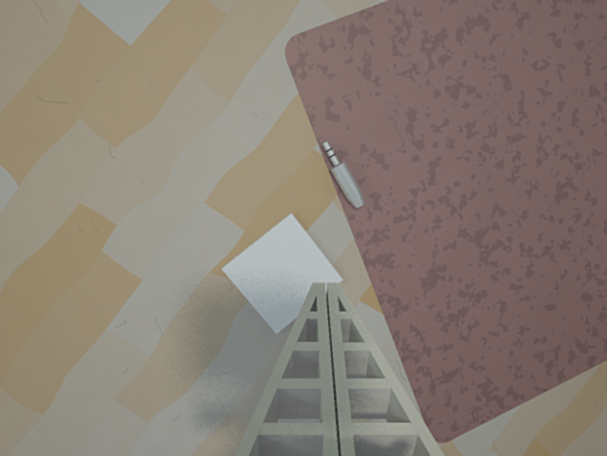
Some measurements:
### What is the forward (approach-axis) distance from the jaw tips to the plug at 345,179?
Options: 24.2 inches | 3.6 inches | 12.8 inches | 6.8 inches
3.6 inches

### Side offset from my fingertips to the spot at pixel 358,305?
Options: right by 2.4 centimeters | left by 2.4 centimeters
right by 2.4 centimeters

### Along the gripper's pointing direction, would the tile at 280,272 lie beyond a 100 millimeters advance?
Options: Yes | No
No

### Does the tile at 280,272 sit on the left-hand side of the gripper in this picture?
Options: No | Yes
Yes

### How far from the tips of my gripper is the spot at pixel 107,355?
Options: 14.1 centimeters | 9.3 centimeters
14.1 centimeters

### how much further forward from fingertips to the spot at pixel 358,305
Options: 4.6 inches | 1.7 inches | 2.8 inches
2.8 inches

